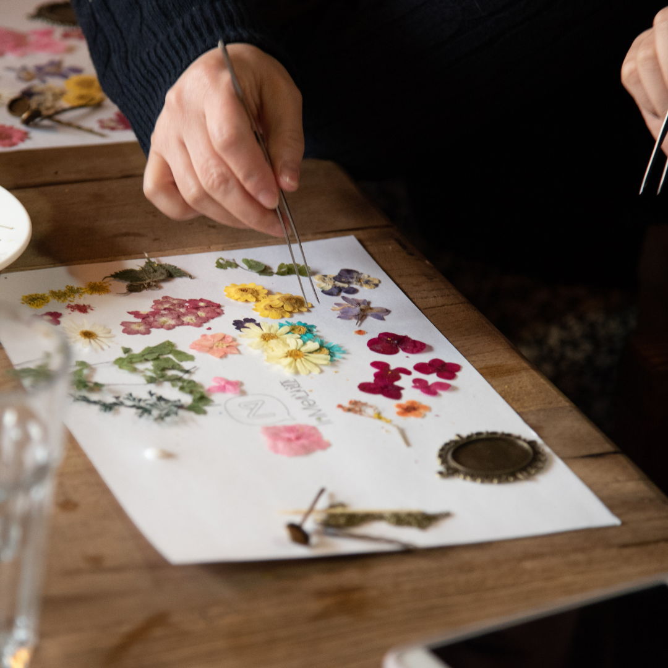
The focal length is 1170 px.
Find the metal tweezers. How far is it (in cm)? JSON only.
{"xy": [282, 200], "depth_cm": 67.1}
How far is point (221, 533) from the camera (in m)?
0.47
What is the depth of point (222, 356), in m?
0.56
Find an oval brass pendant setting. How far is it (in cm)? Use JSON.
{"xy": [492, 457], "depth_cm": 51.3}
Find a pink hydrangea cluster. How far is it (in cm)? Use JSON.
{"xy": [172, 315], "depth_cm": 59.4}
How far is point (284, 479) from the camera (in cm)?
49.4
